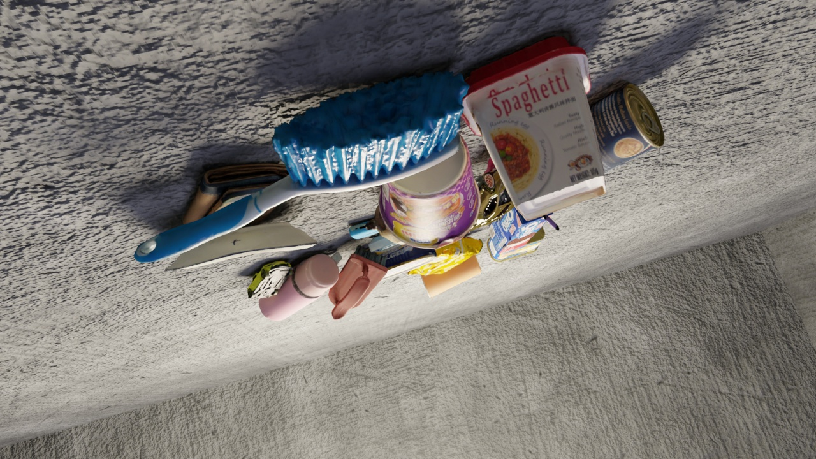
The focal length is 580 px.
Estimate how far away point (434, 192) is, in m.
0.536
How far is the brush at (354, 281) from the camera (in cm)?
95.1
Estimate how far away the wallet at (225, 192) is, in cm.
58.7
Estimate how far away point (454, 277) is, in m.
1.196
